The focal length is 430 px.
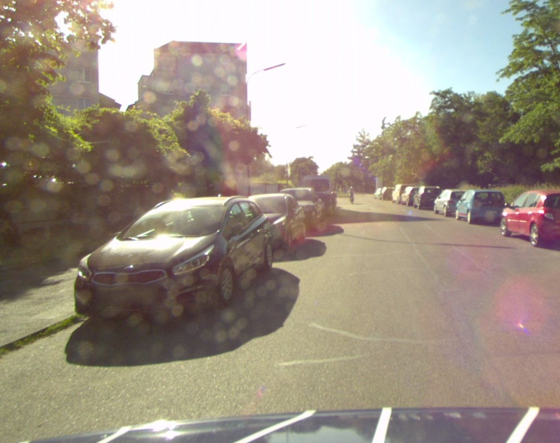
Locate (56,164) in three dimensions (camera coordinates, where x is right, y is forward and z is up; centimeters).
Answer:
(-584, 1385, 162)

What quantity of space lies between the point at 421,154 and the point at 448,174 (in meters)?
3.86

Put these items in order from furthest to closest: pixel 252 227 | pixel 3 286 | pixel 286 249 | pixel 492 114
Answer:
pixel 492 114, pixel 286 249, pixel 3 286, pixel 252 227

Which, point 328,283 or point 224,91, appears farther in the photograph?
point 224,91

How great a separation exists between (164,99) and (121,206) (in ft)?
114

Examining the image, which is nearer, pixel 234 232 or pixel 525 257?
pixel 234 232

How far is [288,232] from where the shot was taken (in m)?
11.8

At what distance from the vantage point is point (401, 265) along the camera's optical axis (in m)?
8.85

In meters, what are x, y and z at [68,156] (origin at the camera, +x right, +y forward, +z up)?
(-5.56, 13.86, 1.86)

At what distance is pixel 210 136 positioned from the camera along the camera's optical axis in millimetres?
23246

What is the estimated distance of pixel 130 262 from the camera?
6.02 m

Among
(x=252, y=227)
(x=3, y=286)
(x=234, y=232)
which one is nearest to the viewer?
(x=234, y=232)

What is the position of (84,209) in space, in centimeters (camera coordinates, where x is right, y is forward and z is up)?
(-634, 1719, 47)

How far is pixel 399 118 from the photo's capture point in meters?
74.1

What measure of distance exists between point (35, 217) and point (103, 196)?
237 cm

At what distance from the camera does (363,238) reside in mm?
13805

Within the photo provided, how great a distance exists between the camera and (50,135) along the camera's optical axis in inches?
490

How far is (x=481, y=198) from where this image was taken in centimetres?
1658

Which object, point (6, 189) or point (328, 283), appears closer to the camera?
point (328, 283)

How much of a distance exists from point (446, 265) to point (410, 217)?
1391 centimetres

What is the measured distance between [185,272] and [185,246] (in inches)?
31.0

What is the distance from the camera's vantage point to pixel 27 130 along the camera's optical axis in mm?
10776

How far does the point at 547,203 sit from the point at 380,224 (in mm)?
9082
